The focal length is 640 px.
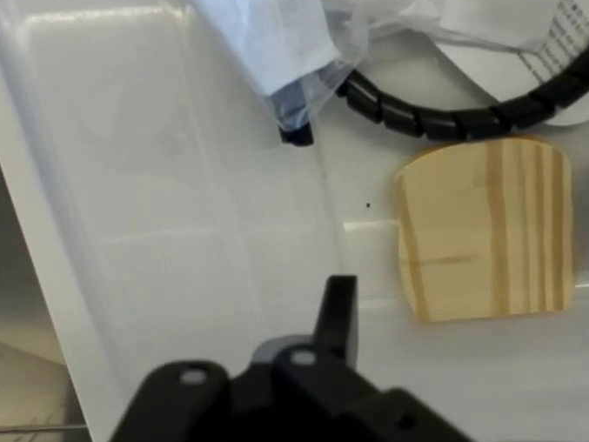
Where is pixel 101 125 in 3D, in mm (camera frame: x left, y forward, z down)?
(69, 246, -34)

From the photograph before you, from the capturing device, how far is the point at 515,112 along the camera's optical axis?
0.209 metres

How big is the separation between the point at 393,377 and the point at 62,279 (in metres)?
0.143

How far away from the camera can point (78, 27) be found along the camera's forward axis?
0.233m

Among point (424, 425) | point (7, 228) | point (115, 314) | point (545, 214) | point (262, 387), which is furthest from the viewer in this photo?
point (7, 228)

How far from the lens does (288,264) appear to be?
258 mm

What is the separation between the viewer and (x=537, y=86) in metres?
0.209

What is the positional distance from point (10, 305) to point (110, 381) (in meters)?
0.243

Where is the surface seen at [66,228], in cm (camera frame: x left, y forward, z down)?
(8.7, 26.7, 0.3)

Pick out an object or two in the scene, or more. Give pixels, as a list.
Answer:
- black spiral cable wrap (474, 120)

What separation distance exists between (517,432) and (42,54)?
0.243m

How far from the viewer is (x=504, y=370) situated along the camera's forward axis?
0.261 metres

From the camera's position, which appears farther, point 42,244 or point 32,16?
point 42,244

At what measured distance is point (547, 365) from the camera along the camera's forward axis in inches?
10.11

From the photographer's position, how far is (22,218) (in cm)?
26.7

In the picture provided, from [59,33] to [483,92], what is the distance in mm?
147

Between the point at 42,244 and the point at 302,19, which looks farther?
the point at 42,244

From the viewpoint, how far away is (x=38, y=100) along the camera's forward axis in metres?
0.246
